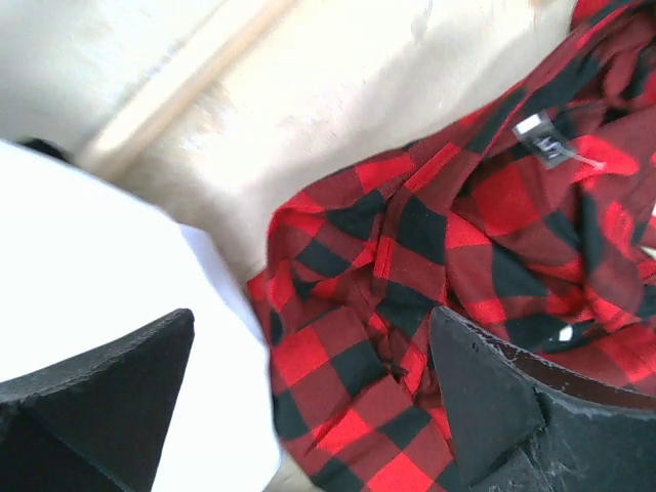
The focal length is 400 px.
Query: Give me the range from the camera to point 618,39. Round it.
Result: Around 0.22 m.
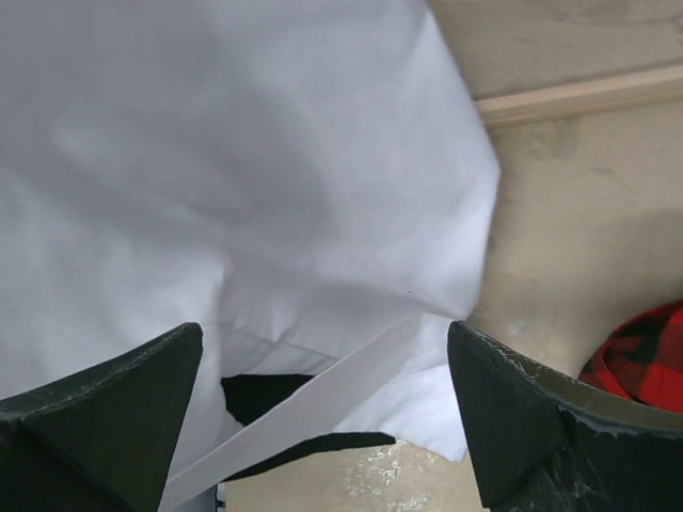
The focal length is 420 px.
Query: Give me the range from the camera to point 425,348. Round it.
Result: Around 0.37 m.
